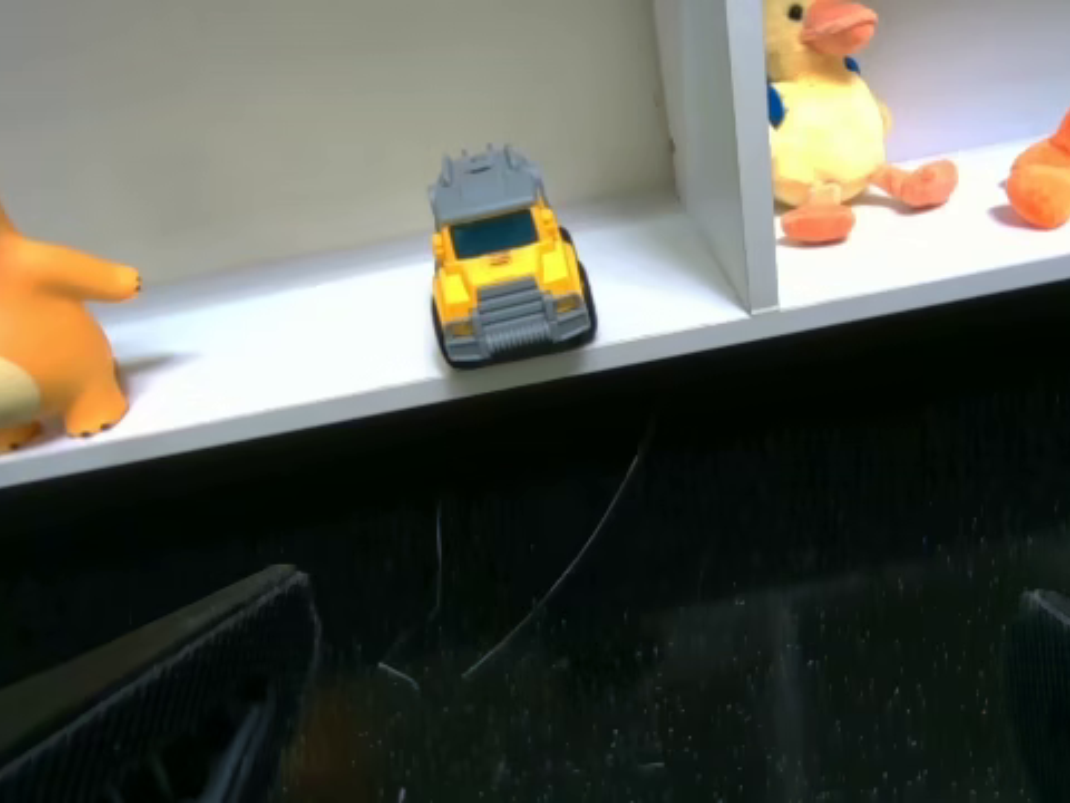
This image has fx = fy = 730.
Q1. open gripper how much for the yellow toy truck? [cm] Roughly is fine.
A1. 5

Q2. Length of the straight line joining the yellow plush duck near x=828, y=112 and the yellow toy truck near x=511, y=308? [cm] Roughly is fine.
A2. 19

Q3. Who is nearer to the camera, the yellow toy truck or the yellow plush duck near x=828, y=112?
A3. yellow toy truck

